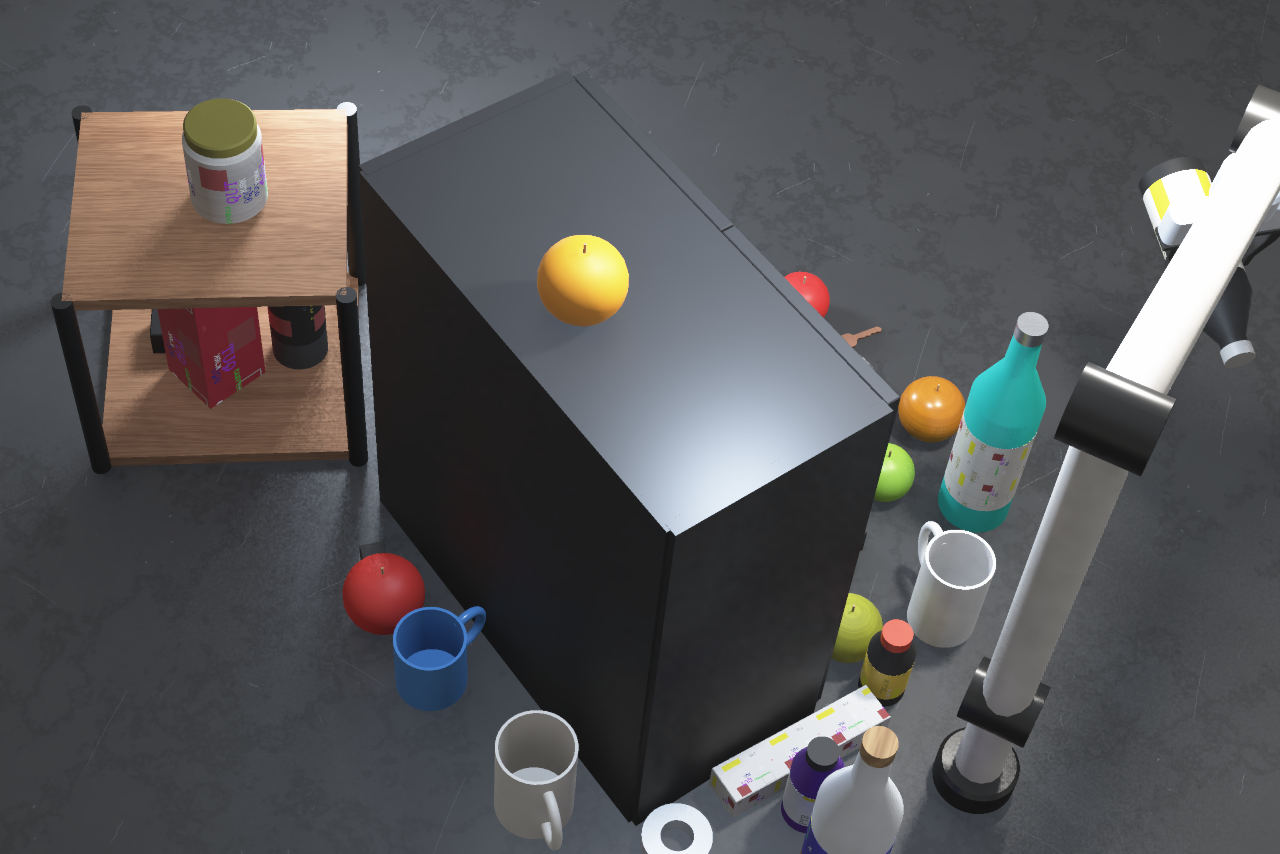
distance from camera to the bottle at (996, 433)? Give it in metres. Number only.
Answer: 2.1
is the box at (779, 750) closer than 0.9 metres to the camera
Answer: Nope.
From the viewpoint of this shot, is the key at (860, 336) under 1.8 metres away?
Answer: Nope.
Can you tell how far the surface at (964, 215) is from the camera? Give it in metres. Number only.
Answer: 2.5
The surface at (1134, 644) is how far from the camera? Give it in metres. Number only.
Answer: 2.2
